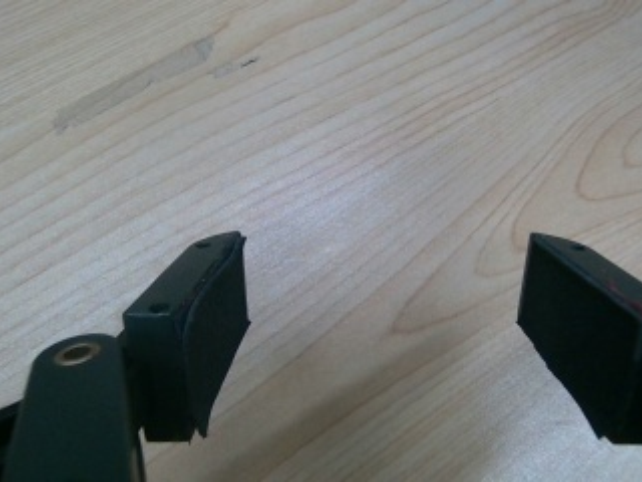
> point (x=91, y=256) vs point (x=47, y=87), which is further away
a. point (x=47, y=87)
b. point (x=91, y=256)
a
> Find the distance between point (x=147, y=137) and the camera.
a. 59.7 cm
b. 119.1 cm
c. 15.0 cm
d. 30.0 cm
c
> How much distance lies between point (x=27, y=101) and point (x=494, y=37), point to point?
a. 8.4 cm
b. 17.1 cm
b
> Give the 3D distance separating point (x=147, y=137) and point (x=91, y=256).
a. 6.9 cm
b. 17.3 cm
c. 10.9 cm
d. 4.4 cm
d
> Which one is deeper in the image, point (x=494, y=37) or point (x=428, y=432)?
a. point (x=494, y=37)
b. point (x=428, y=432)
a
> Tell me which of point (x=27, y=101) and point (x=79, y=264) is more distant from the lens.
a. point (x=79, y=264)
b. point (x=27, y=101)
b
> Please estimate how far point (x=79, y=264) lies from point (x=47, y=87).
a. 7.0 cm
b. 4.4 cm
a
